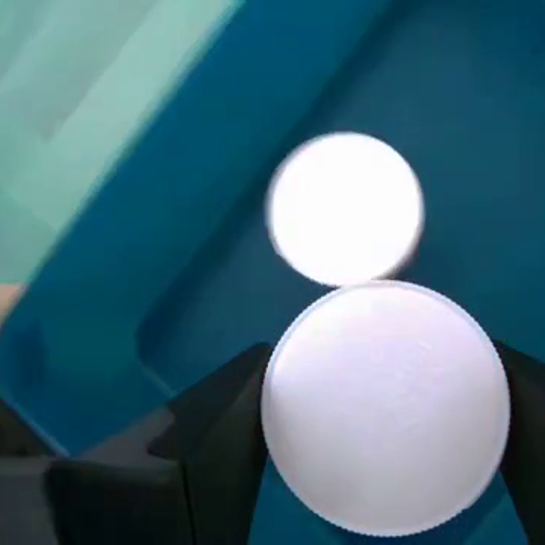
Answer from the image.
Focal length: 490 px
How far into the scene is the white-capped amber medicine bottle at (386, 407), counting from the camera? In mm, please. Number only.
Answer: 93
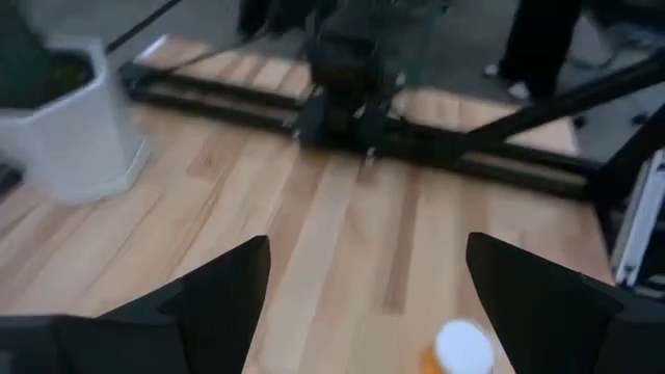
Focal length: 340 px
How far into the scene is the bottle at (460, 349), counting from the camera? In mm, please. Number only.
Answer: 262
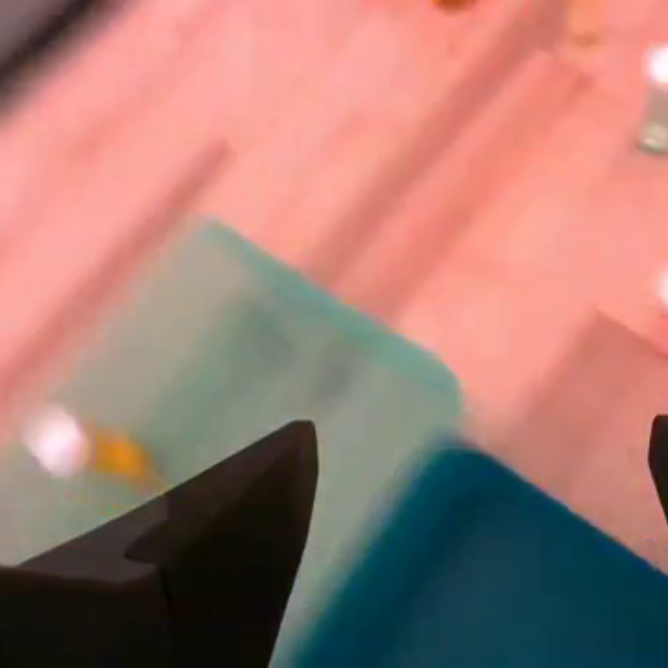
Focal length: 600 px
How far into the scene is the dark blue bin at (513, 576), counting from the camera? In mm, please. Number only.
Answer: 297
